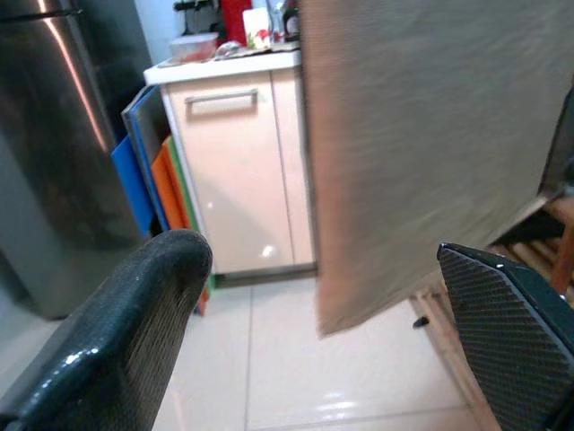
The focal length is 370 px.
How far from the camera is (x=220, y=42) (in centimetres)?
113.4

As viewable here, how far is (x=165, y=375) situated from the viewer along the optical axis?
0.261 feet

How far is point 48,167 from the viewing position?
93.4cm

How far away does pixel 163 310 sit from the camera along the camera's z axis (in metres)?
0.074

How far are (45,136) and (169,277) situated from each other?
103.0cm

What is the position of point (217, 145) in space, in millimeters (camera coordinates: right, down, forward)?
(-201, -190, 1004)

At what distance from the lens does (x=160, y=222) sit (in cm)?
100.1

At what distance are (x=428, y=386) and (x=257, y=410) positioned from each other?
0.417 m

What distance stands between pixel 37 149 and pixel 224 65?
51.6 cm

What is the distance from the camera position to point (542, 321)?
0.064 m

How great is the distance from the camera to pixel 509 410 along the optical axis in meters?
0.073

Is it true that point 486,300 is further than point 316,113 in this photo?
No

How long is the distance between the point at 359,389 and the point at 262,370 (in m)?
0.256

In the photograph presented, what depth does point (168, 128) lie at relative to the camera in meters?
1.038

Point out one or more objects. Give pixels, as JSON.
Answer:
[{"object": "cream cupboard", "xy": [242, 171]}]

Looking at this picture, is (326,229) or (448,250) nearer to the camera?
(448,250)

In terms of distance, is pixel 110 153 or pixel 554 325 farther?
pixel 110 153

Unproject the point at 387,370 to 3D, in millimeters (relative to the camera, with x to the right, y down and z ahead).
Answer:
(248, 395, 930)
